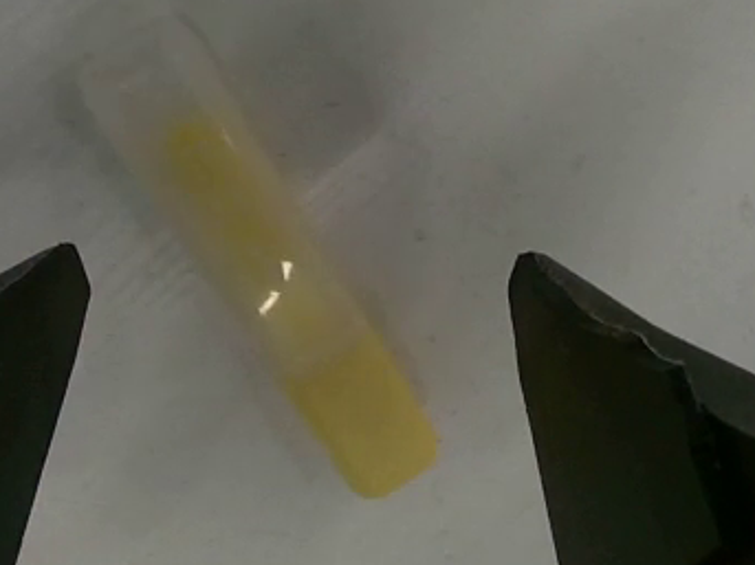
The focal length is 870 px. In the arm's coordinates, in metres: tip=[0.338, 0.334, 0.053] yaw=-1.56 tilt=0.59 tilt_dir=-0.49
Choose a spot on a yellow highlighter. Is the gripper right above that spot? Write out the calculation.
Yellow highlighter: pixel (265, 291)
Going straight down, the gripper lands at: (260, 211)
Gap right in the picture ≈ 0.001 m
Gap up in the picture ≈ -0.017 m
Picture right, in the arm's axes = (cos(yaw), sin(yaw)) = (cos(-1.56), sin(-1.56)) = (0.011, -1.000)
Picture up, in the arm's axes = (-sin(yaw), cos(yaw)) = (1.000, 0.011)
Move = gap right × picture right + gap up × picture up = 0.001 × (0.011, -1.000) + (-0.017) × (1.000, 0.011) = (-0.017, -0.001) m
Goal = tip + move = (0.338, 0.334) + (-0.017, -0.001) = (0.321, 0.333) m
Length of the move = √((-0.017)² + (-0.001)²) = 0.017 m
Lined up (within 0.02 m)? 0.017 < 0.02, so yes
